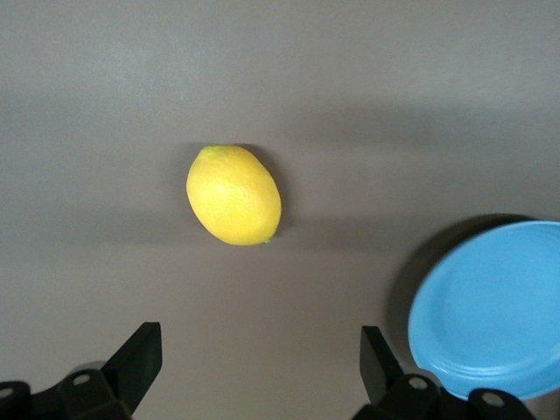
move to the lemon in tool frame (millimeters)	left by 25, up by 71, forward by 79
